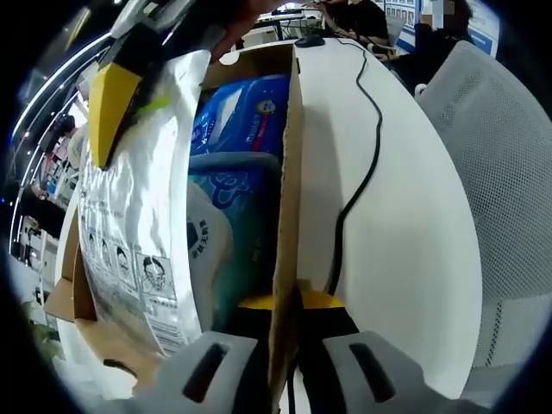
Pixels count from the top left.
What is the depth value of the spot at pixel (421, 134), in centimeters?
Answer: 16.4 cm
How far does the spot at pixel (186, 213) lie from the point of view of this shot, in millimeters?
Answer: 86 mm
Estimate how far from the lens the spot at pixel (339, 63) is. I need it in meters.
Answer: 0.274 m
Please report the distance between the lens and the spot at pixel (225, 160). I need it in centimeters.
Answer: 11.0 cm
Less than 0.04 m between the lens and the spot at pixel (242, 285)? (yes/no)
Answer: no
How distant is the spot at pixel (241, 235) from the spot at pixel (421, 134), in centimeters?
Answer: 23.0 cm
